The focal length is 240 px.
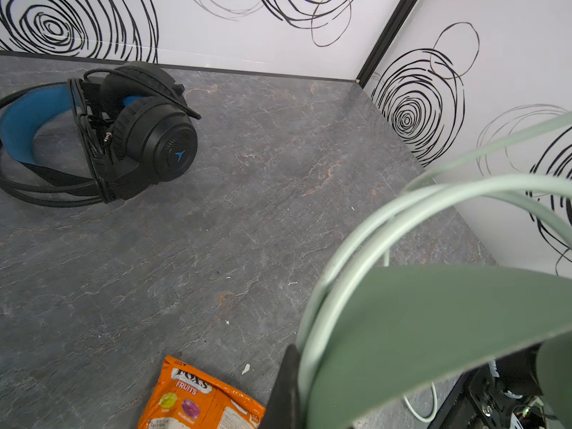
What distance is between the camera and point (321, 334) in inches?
2.77

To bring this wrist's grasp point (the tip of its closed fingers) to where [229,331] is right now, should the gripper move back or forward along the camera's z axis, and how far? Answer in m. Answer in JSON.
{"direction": "forward", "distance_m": 0.204}

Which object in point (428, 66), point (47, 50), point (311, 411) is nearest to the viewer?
point (311, 411)

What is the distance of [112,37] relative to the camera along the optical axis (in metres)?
0.463

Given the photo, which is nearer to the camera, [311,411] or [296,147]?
[311,411]

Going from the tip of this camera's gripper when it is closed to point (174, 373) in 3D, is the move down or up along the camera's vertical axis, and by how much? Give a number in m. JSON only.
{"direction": "down", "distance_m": 0.093}

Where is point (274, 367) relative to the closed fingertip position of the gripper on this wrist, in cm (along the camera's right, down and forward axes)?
(-2.1, 12.2, 19.8)

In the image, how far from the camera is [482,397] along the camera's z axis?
13.56 inches

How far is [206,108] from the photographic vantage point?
0.475 m

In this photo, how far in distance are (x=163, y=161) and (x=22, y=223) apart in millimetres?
155

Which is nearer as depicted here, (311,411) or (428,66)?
(311,411)

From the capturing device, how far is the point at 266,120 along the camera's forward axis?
0.519 meters

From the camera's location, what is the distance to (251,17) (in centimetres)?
53.3

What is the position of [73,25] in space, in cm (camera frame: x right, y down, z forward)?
(-34.7, -29.1, 43.2)

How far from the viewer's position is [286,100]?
586 mm

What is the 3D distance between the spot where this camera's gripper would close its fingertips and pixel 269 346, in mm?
234

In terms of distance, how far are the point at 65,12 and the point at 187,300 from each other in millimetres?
473

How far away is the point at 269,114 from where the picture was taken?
0.534 m

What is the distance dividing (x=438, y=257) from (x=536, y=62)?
1.453 ft

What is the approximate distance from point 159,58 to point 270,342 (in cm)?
55.2

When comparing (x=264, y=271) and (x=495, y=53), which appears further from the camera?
(x=495, y=53)

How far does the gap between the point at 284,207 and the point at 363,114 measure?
44.2 cm

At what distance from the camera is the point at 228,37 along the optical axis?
1.779 feet

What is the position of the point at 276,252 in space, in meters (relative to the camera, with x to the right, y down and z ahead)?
(-0.012, 0.055, 0.371)

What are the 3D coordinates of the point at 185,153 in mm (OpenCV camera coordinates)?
(-136, -78, 345)

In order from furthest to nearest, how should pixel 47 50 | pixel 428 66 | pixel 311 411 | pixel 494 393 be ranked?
pixel 428 66 → pixel 47 50 → pixel 494 393 → pixel 311 411

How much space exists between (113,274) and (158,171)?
0.124 meters
